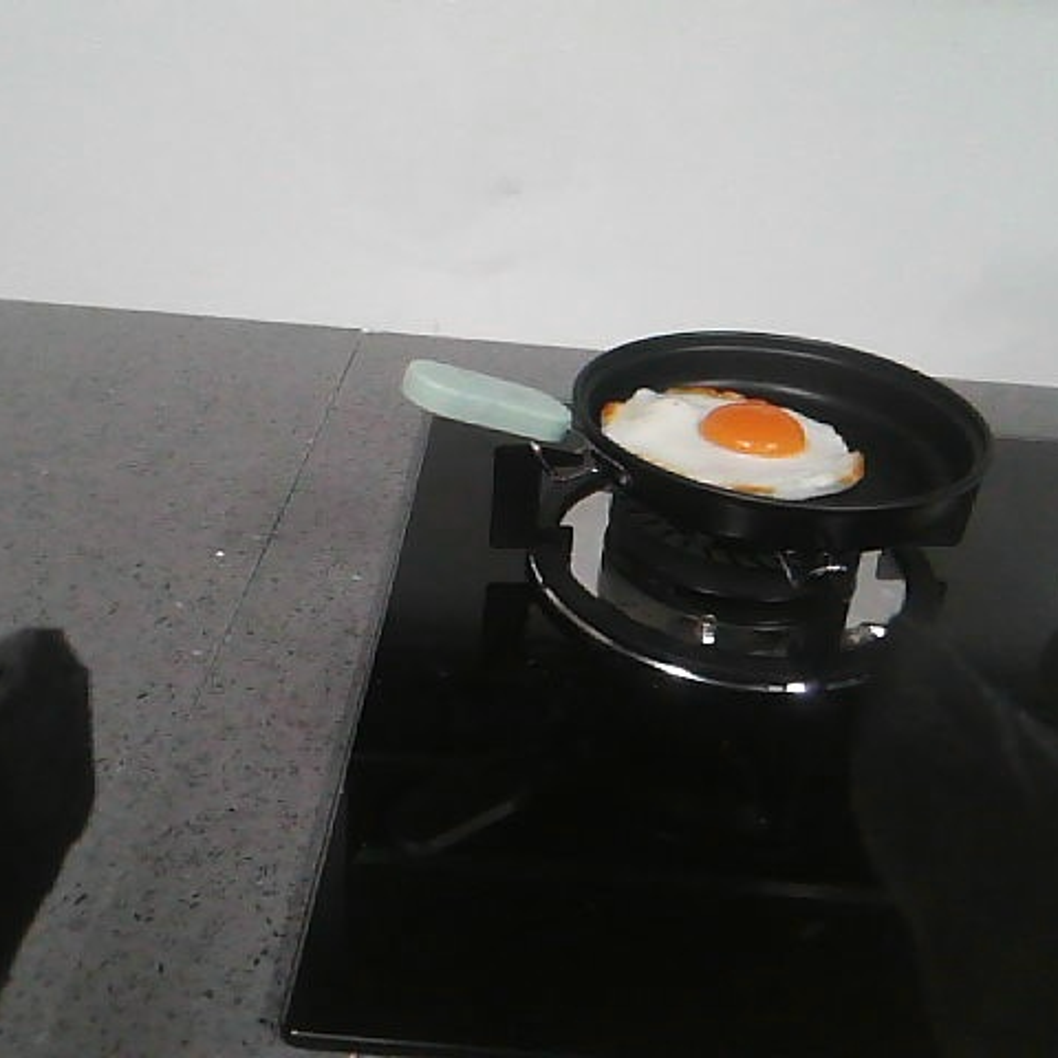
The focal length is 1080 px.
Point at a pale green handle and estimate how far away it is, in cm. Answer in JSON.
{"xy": [488, 397], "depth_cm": 37.6}
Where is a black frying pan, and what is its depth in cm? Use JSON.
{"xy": [915, 452], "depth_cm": 46.3}
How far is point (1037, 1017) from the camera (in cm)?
7.5
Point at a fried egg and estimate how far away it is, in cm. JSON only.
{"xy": [739, 441], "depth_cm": 44.4}
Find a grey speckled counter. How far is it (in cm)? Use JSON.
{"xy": [69, 508], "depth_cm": 50.2}
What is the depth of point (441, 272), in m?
0.709
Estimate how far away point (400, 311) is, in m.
0.724
